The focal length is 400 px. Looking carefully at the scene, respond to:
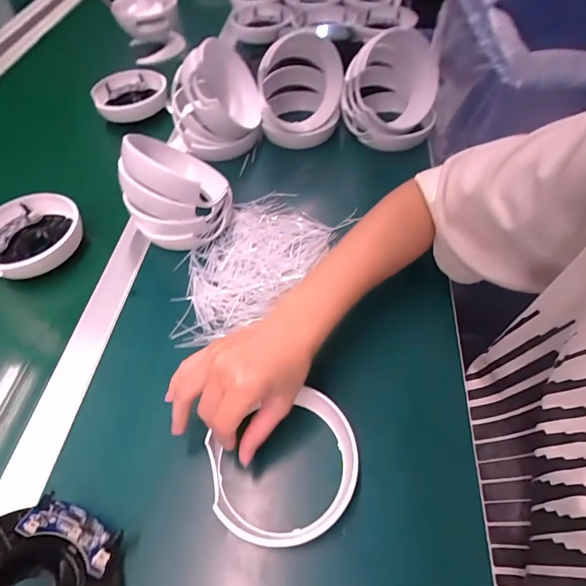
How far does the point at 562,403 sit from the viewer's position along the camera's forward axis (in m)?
0.268

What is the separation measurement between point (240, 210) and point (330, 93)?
0.226 meters

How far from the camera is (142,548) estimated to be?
0.995ft

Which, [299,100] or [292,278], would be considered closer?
[292,278]

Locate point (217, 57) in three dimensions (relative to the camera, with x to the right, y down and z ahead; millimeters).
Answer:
(-100, -311, 525)

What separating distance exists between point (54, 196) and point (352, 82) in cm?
40.9

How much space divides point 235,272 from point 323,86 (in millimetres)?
345

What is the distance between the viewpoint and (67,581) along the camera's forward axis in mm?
256

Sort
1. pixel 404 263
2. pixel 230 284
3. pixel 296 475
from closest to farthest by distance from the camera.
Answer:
1. pixel 296 475
2. pixel 404 263
3. pixel 230 284

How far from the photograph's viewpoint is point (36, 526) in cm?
26.1

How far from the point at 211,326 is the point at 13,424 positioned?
212 mm

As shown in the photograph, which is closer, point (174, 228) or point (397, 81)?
point (174, 228)

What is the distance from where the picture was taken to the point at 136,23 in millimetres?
726

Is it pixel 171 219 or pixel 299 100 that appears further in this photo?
pixel 299 100

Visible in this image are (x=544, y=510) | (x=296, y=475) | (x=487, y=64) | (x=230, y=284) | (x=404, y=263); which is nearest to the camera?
(x=544, y=510)

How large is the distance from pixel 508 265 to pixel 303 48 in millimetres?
409

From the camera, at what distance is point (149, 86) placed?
673 millimetres

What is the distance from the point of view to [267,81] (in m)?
0.588

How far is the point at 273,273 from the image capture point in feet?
1.413

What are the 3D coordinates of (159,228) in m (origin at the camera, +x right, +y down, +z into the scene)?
(-0.147, -0.071, 0.434)

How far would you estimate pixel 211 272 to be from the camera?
1.446 feet

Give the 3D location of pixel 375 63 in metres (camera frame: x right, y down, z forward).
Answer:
(0.115, -0.320, 0.556)

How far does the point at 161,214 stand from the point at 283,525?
316 mm
